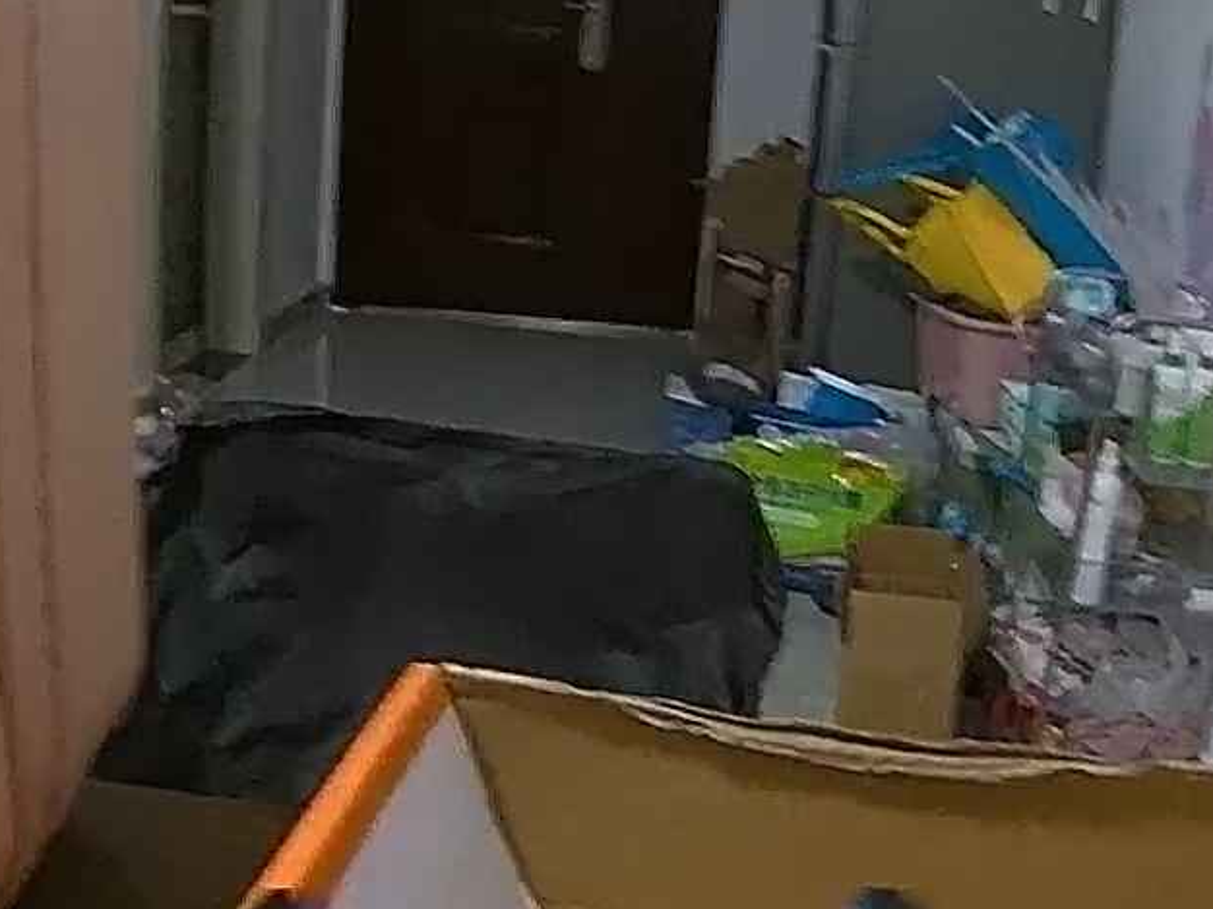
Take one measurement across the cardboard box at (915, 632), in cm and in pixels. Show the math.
True span ≈ 18.3 cm
Endpoints: (844, 626), (979, 639)
Span in pixels = sqrt((979 - 844)^2 + (639 - 626)^2) = 136 px
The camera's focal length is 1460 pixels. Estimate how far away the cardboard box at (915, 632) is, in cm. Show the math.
Distance = focal length * true span / span in pixels = 1460 * 18.3 / 136 = 196.5 cm
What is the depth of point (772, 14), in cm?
417.8
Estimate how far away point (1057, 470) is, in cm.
191.2
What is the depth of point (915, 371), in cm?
267.7
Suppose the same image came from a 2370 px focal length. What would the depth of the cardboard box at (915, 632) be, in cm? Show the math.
Distance = focal length * true span / span in pixels = 2370 * 18.3 / 136 = 318.9 cm
